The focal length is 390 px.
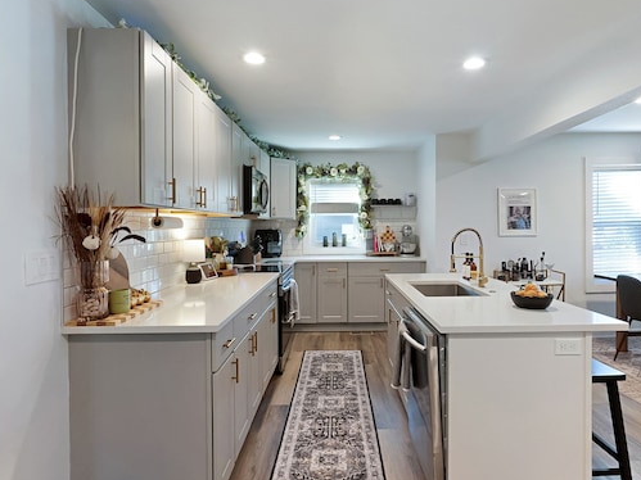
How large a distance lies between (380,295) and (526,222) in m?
2.04

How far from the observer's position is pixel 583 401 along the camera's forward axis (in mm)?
1725

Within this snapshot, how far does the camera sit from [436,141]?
470cm

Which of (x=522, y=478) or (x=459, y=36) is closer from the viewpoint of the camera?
(x=522, y=478)

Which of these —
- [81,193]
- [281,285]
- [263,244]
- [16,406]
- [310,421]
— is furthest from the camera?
[263,244]

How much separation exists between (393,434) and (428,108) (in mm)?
2776

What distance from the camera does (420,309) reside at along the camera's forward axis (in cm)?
202

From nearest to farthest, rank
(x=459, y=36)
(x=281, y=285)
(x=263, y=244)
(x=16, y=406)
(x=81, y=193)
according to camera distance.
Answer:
(x=16, y=406) < (x=81, y=193) < (x=459, y=36) < (x=281, y=285) < (x=263, y=244)

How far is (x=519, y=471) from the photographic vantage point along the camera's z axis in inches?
68.1

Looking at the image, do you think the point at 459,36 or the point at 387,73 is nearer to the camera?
the point at 459,36

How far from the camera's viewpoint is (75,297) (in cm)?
191

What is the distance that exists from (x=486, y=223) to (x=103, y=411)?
172 inches

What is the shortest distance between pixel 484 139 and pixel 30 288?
13.5 ft

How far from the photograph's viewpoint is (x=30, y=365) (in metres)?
1.62

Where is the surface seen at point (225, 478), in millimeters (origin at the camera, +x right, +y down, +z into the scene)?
(-457, 1156, 1950)

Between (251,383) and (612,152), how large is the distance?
498 cm

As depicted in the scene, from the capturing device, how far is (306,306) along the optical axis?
5.14 m

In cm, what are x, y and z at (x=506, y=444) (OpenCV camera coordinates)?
(83, 91, 173)

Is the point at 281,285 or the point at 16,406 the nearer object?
the point at 16,406

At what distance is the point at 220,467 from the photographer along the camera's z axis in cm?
187

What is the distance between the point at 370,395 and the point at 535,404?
62.8 inches

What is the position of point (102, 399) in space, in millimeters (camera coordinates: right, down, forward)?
(-968, 711, 1812)

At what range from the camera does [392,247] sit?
547 cm
